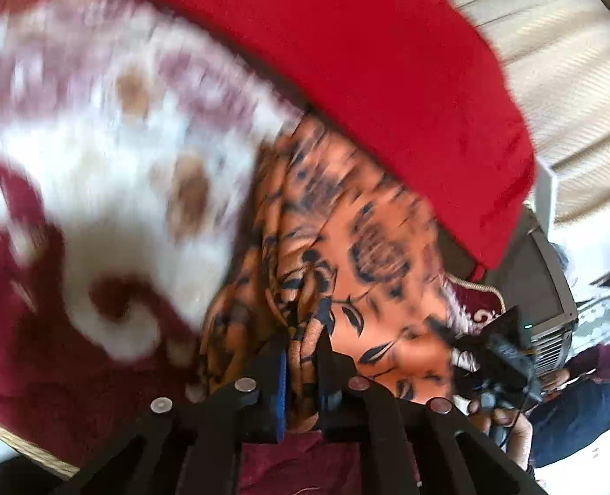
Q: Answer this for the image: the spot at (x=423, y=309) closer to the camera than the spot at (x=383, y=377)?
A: no
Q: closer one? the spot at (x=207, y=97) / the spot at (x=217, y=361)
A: the spot at (x=217, y=361)
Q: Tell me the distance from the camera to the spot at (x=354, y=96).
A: 45.5 cm
